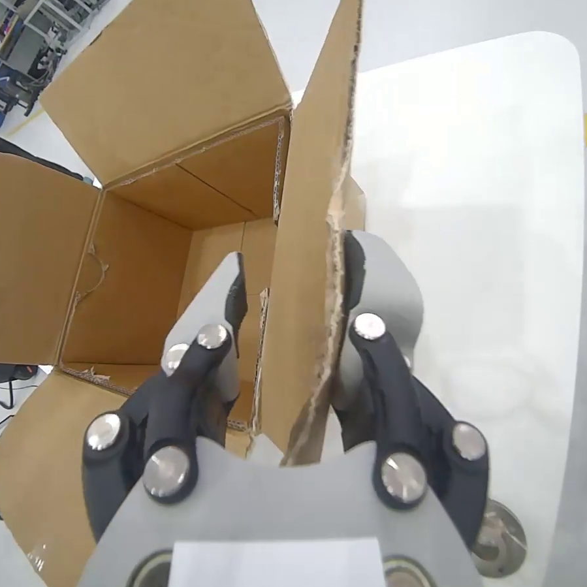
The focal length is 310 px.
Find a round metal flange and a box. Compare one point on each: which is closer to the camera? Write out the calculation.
Round metal flange: at (500, 550), depth ≈ 20.4 cm
Box: at (175, 107), depth ≈ 27.6 cm
Compare the depths: 20.4 < 27.6
Closer: round metal flange
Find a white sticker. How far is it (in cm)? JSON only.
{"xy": [317, 576], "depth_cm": 4.5}
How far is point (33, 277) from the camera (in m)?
0.343
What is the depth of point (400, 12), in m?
1.205
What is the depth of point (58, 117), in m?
0.333
